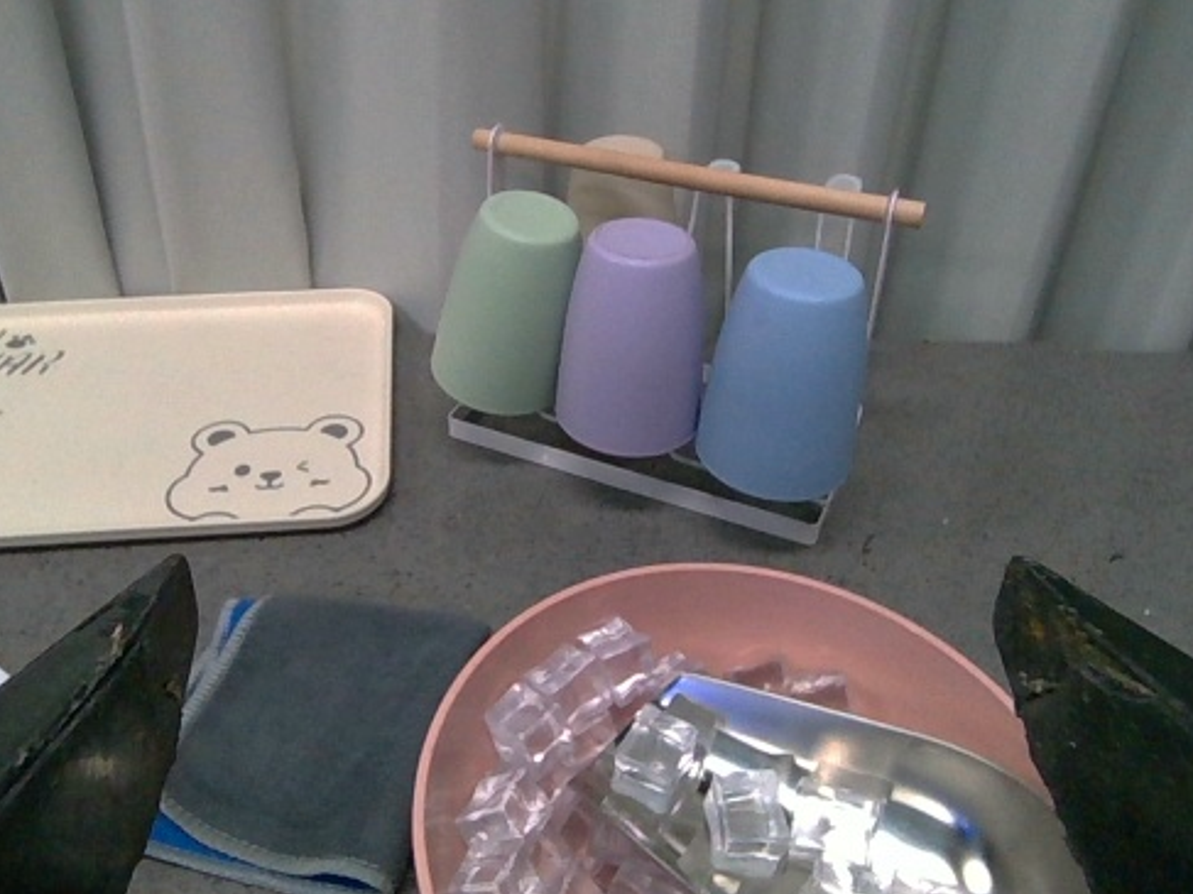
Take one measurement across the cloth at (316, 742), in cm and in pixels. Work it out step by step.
Real size ≈ 13.0 cm
Opposite edges: (279, 889), (353, 602)
Apparent size = √((353 − 279)² + (889 − 602)²) = 296 px
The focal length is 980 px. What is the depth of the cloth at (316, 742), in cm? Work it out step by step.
Distance = focal length × real size / apparent size = 980 × 13.0 / 296 = 43.0 cm
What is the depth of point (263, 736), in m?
0.410
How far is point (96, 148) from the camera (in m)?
0.687
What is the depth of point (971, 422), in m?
0.634
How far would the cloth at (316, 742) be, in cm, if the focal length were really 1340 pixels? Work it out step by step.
Distance = focal length × real size / apparent size = 1340 × 13.0 / 296 = 58.9 cm
